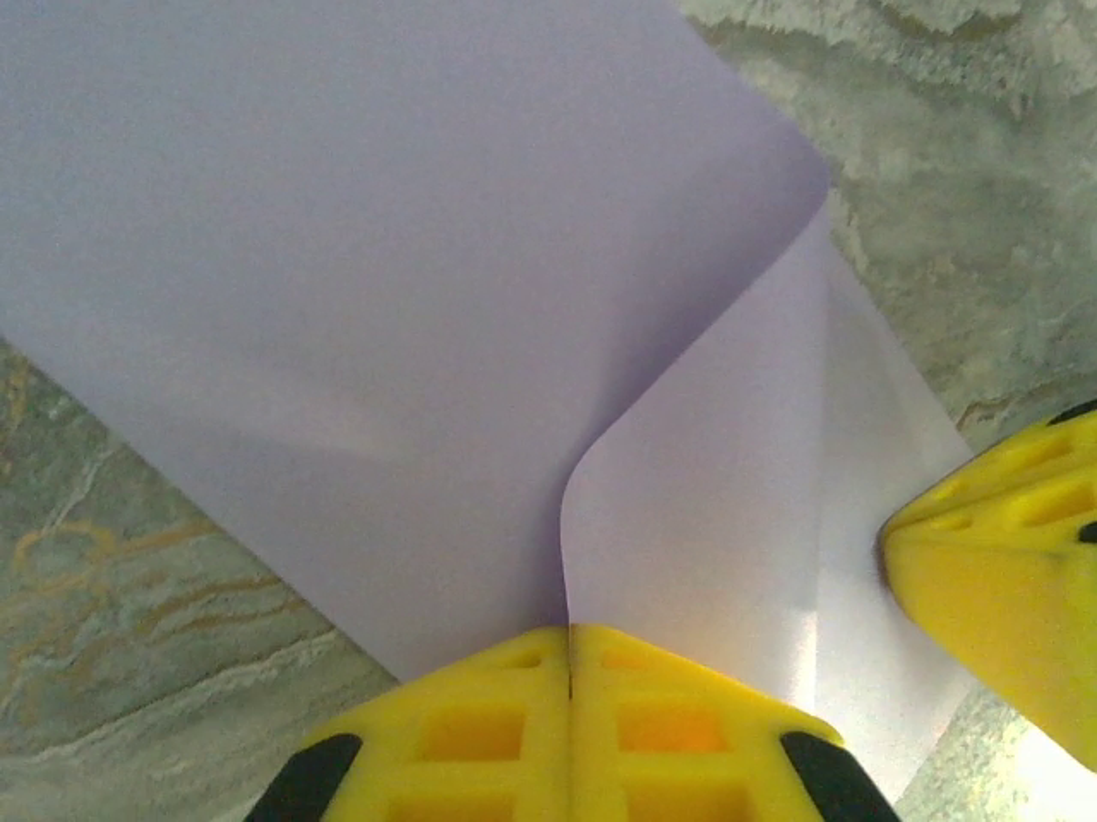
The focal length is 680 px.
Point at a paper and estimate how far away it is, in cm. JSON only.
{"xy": [360, 257], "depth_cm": 8.7}
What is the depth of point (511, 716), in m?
0.071
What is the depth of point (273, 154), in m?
0.082
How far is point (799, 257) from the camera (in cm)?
11.2
